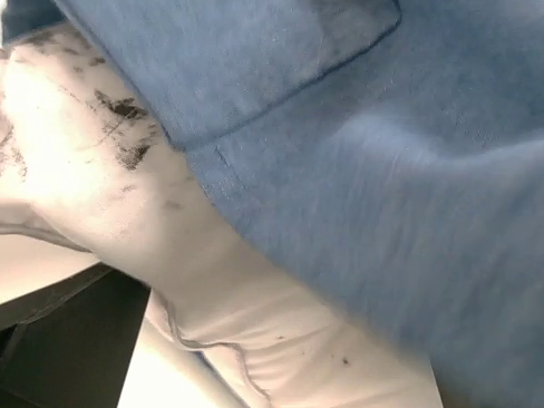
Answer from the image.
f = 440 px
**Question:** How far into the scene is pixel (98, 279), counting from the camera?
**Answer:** It's roughly 4.6 in from the lens.

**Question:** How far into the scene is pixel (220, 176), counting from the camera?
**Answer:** It's roughly 3.8 in from the lens.

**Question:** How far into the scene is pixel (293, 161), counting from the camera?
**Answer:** It's roughly 3.9 in from the lens.

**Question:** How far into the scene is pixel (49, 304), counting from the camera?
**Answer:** It's roughly 3.8 in from the lens.

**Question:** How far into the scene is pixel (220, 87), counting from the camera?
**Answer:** It's roughly 3.9 in from the lens.

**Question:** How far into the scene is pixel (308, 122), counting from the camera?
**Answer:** It's roughly 4.0 in from the lens.

